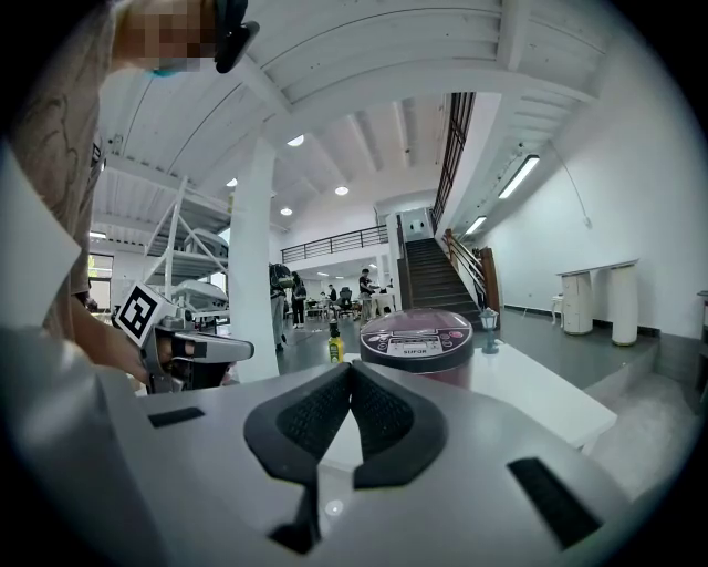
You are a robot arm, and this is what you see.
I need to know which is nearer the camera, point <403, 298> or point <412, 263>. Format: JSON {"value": "point <403, 298>"}
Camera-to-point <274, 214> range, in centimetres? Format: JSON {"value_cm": 782}
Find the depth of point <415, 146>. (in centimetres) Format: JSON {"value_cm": 540}
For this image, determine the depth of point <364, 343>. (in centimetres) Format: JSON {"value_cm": 31}
